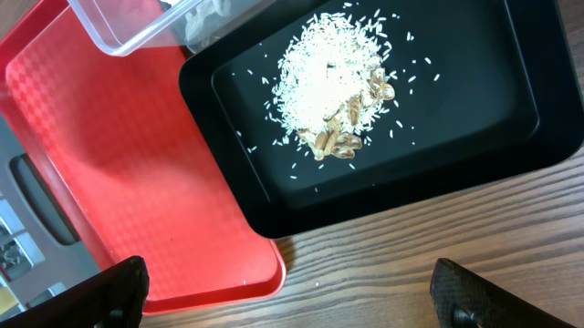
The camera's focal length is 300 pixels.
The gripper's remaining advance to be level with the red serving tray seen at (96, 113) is 28.1 cm.
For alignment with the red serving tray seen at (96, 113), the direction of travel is left.
